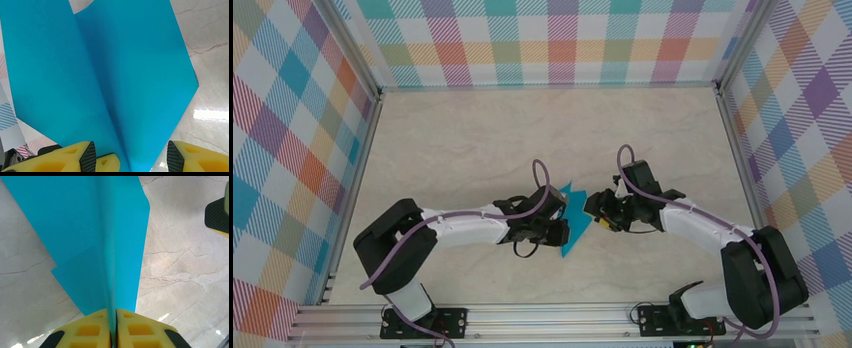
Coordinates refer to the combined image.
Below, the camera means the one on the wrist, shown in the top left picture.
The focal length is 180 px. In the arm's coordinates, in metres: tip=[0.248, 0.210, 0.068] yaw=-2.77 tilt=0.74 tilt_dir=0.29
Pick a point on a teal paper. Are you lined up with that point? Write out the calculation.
Teal paper: pixel (107, 71)
Going straight down, the gripper lands at: (184, 105)
Gap right in the picture ≈ -0.073 m
Gap up in the picture ≈ 0.013 m
Picture right, in the arm's axes = (cos(yaw), sin(yaw)) = (cos(-2.77), sin(-2.77)) = (-0.932, -0.363)
Picture up, in the arm's axes = (-sin(yaw), cos(yaw)) = (0.363, -0.932)
Move = gap right × picture right + gap up × picture up = -0.073 × (-0.932, -0.363) + 0.013 × (0.363, -0.932) = (0.073, 0.014) m
Goal = tip + move = (0.248, 0.210) + (0.073, 0.014) = (0.321, 0.224) m
Length of the move = √(0.073² + 0.014²) = 0.074 m
Lined up (within 0.02 m)? 0.074 ≥ 0.02, so no
